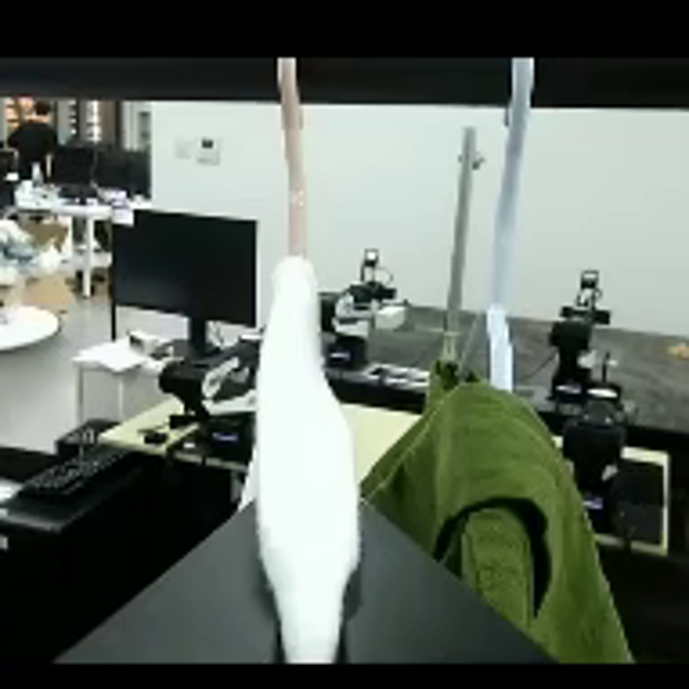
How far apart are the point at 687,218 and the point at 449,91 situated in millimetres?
3075

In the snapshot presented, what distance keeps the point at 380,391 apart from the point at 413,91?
3.771 ft

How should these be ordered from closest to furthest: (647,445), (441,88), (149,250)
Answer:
(441,88) < (647,445) < (149,250)

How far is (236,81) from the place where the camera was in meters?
0.341

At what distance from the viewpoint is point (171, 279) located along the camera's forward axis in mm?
2504

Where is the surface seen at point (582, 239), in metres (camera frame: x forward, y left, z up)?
(3.174, -0.886, 0.387)

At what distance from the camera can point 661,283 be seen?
124.15 inches

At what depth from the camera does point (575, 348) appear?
1353 mm

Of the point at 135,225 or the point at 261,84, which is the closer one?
the point at 261,84

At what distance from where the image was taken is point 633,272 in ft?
10.379

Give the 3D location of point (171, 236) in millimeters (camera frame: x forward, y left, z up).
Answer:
(2488, 519, 324)

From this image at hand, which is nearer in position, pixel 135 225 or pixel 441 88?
pixel 441 88

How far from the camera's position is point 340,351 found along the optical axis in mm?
1617

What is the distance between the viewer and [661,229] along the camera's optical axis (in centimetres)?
313.4

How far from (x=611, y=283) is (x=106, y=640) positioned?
3.226 meters

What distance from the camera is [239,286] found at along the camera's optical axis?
91.90 inches

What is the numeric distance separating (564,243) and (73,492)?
234.0 centimetres

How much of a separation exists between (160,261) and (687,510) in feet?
5.613

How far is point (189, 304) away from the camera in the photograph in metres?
2.466

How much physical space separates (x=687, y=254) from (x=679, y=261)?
0.034m

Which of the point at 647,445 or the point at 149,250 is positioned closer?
the point at 647,445

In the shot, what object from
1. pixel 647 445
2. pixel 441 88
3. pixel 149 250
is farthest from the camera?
pixel 149 250

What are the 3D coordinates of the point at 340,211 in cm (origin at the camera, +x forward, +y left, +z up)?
(324.2, 1.5, 51.4)
